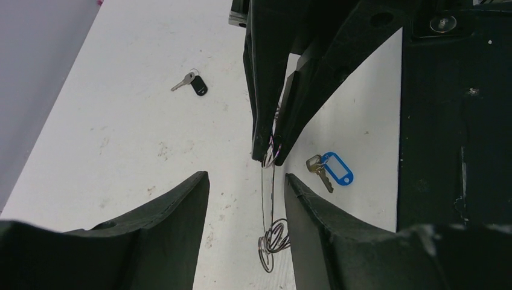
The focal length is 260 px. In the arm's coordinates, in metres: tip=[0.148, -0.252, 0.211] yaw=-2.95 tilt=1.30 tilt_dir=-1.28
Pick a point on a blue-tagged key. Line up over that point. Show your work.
Blue-tagged key: pixel (336, 167)
Where the gripper would land: (302, 221)
Error right in the image ~ 0.047 m
Error up in the image ~ 0.064 m
Image right, in the arm's axes = (cos(yaw), sin(yaw)) = (cos(-2.95), sin(-2.95)) = (-0.982, -0.190)
Image up, in the arm's axes = (-sin(yaw), cos(yaw)) = (0.190, -0.982)
Move = error right * image right + error up * image up = 0.047 * (-0.982, -0.190) + 0.064 * (0.190, -0.982) = (-0.034, -0.072) m
Goal = tip + move = (0.148, -0.252) + (-0.034, -0.072) = (0.114, -0.324) m
Distance to move = sqrt((-0.034)**2 + (-0.072)**2) = 0.080 m
Already lined up (within 0.02 m)? 0.080 >= 0.02, so no
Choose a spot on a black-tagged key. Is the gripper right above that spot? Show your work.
Black-tagged key: pixel (198, 84)
Where the gripper would land: (302, 221)
Error right in the image ~ -0.168 m
Error up in the image ~ 0.237 m
Image right, in the arm's axes = (cos(yaw), sin(yaw)) = (cos(-2.95), sin(-2.95)) = (-0.982, -0.190)
Image up, in the arm's axes = (-sin(yaw), cos(yaw)) = (0.190, -0.982)
Move = error right * image right + error up * image up = -0.168 * (-0.982, -0.190) + 0.237 * (0.190, -0.982) = (0.210, -0.201) m
Goal = tip + move = (0.148, -0.252) + (0.210, -0.201) = (0.358, -0.453) m
Distance to move = sqrt(0.210**2 + (-0.201)**2) = 0.291 m
Lined up (within 0.02 m)? 0.291 >= 0.02, so no
